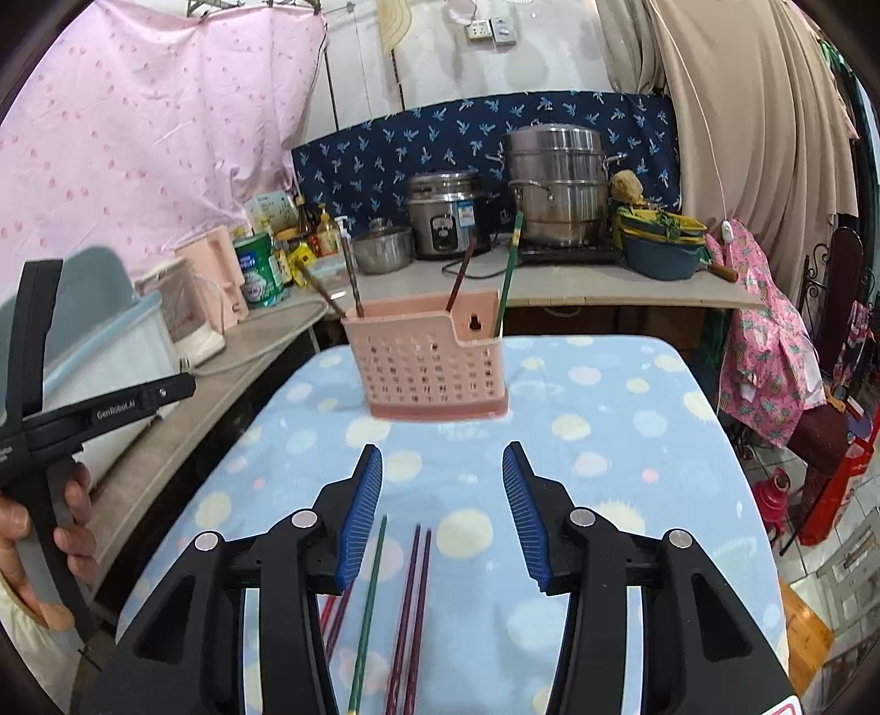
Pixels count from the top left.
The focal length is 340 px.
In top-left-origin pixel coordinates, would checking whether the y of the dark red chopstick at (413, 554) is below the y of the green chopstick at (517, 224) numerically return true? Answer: no
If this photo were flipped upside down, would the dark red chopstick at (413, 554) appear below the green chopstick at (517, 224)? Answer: no
